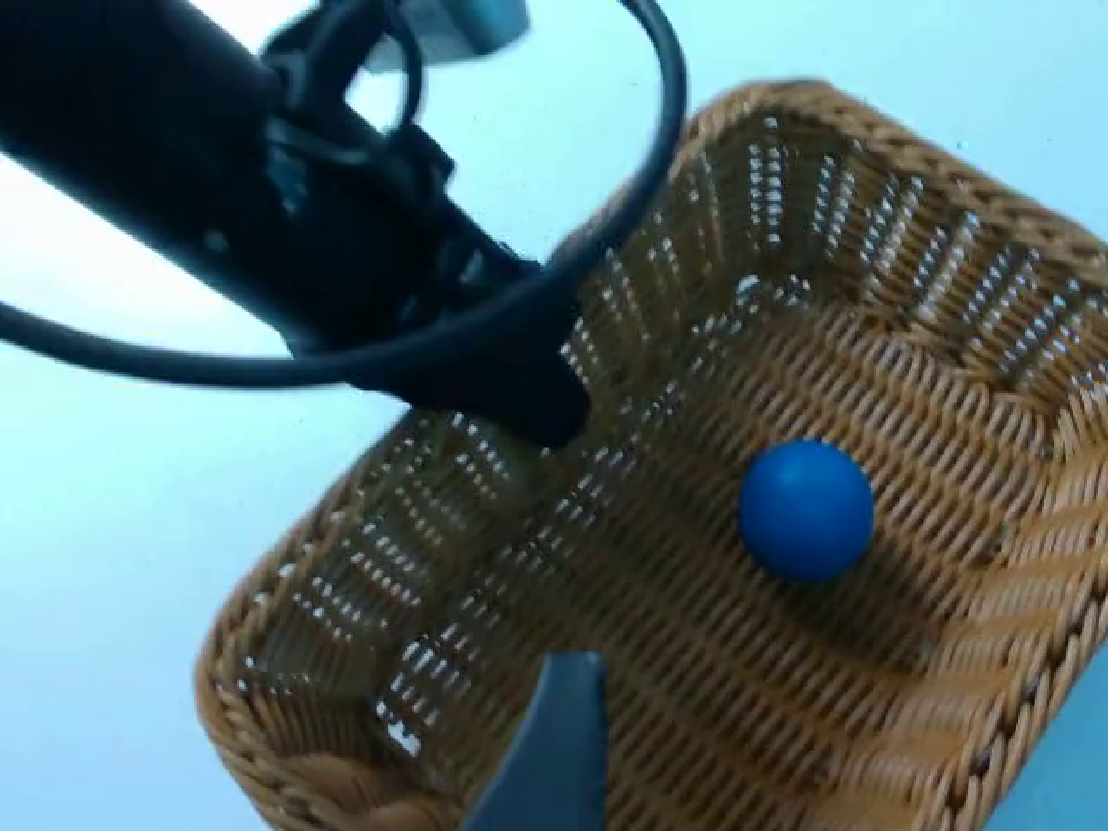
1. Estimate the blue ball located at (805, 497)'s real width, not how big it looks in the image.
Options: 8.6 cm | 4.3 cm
4.3 cm
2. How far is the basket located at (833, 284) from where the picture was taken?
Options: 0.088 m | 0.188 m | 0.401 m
0.401 m
